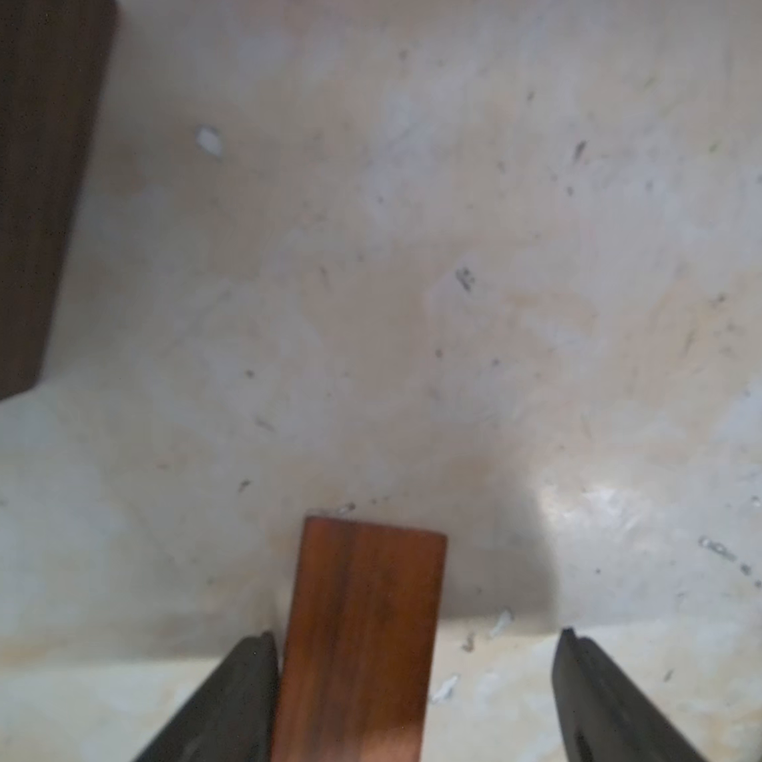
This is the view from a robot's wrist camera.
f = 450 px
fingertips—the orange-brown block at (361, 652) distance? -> 13 millimetres
